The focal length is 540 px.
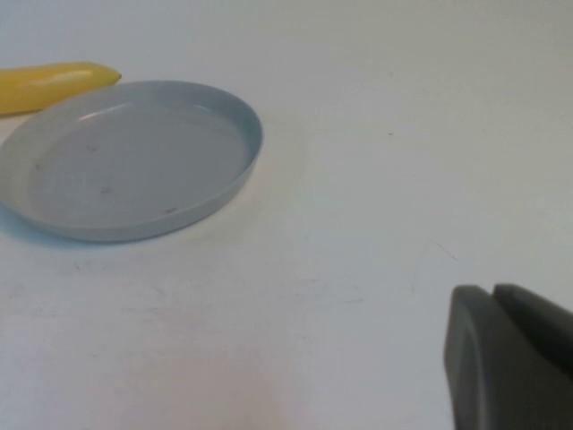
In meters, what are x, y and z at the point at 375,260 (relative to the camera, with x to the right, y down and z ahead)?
(0.052, 0.019, 0.314)

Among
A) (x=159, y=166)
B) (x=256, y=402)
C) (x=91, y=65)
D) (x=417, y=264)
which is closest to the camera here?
(x=256, y=402)

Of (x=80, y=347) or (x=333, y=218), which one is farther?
(x=333, y=218)

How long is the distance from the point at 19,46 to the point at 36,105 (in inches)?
6.28

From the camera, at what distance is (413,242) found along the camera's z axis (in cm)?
32.5

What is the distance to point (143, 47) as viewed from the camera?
0.539 m

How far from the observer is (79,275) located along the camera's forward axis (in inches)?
12.18

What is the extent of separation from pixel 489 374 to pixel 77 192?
328mm

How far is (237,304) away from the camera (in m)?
0.291

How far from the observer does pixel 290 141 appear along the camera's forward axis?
410 millimetres

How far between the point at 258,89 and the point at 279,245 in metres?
0.197

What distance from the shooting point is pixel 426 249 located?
1.049 ft

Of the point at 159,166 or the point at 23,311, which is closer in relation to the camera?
the point at 23,311

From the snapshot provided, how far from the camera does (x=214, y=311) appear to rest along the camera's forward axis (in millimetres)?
288

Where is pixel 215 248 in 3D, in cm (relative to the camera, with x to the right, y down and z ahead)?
(-4.1, 1.3, 32.4)

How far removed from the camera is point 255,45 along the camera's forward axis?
0.540m

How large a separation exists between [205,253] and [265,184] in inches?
2.94

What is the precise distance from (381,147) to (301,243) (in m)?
0.119

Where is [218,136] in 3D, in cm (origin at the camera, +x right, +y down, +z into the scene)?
(-4.9, -6.7, 40.6)

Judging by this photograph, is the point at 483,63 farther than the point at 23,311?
Yes

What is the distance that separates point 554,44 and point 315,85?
24.6 centimetres

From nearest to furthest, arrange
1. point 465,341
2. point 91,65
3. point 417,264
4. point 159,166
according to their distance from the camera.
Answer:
point 465,341 < point 417,264 < point 159,166 < point 91,65

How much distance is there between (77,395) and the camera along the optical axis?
0.829ft
